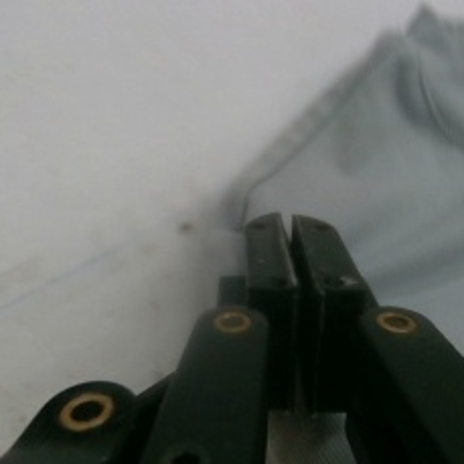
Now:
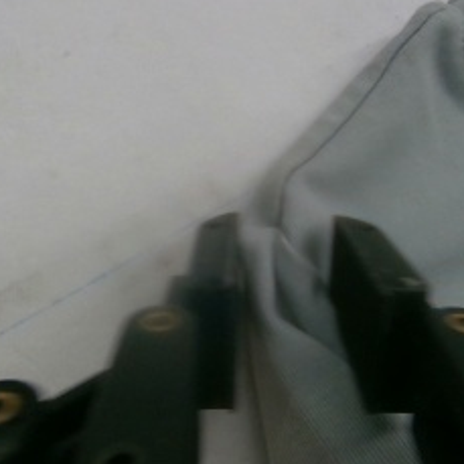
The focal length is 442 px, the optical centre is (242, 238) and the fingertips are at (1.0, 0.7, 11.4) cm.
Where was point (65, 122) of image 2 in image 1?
[67, 128]
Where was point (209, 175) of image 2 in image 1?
[190, 175]
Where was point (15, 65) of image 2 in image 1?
[25, 78]
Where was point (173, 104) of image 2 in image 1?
[161, 113]
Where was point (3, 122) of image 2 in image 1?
[13, 127]
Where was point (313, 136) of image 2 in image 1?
[276, 153]
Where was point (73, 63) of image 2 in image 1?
[75, 76]
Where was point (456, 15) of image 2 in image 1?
[412, 49]
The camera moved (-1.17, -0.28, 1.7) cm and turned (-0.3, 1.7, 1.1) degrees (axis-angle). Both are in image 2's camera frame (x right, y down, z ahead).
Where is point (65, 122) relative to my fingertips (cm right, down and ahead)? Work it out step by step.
Match in image 1: (67, 128)
Lens distortion: small
Without the rotation = (67, 128) rotated by (0.3, -1.7, -1.1) degrees = (49, 128)
Parallax in x = 49 − 65 = -16 px
Pixels from centre = 49 − 242 = -193 px
Depth = (focal length × move right − pixels from centre × move ahead) / parallax = (442 × (-1.17) − (-193) × 1.7) / (-16) = (-517.14 − (-328.1)) / (-16) = -189.04 / (-16) = 11.8 cm
Right of the camera = (x − centre x) × depth / focal length = (65 − 242) × 11.8 / 442 = -4.7 cm
Down from the camera = (y − centre y) × depth / focal length = (122 − 238) × 11.8 / 442 = -3.1 cm
From the fingertips = (right, down, depth) − fingertips = (-4.7, -3.1, 11.8) − (1.0, 0.7, 11.4) = (-5.7, -3.8, 0.4) cm
Between the fingers? no
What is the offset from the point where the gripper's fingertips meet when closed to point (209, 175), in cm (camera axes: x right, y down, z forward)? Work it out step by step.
Match in image 1: (190, 175)
Lens distortion: small
Without the rotation = (190, 175) rotated by (0.3, -1.7, -1.1) degrees = (175, 174)
Parallax in x = 175 − 209 = -34 px
Pixels from centre = 175 − 242 = -67 px
Depth = (focal length × move right − pixels from centre × move ahead) / parallax = (442 × (-1.17) − (-67) × 1.7) / (-34) = (-517.14 − (-113.9)) / (-34) = -403.24 / (-34) = 11.9 cm
Right of the camera = (x − centre x) × depth / focal length = (209 − 242) × 11.9 / 442 = -0.9 cm
Down from the camera = (y − centre y) × depth / focal length = (175 − 238) × 11.9 / 442 = -1.7 cm
From the fingertips = (right, down, depth) − fingertips = (-0.9, -1.7, 11.9) − (1.0, 0.7, 11.4) = (-1.9, -2.4, 0.5) cm
Between the fingers? no
